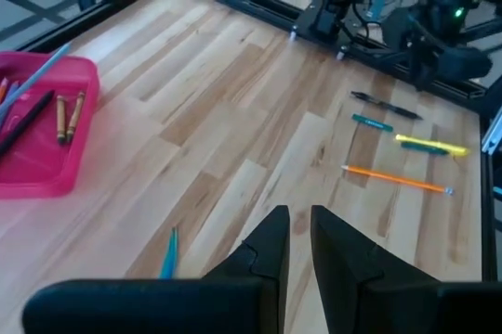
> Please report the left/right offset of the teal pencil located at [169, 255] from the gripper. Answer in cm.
Left 13.0 cm.
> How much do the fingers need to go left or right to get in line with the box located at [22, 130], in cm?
Left 33.8 cm.
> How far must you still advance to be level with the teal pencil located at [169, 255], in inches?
7.4 in.
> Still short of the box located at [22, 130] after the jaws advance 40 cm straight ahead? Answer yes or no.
No.
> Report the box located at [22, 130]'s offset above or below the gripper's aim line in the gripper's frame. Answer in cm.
Down 2.8 cm.
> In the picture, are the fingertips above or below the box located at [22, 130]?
Below.
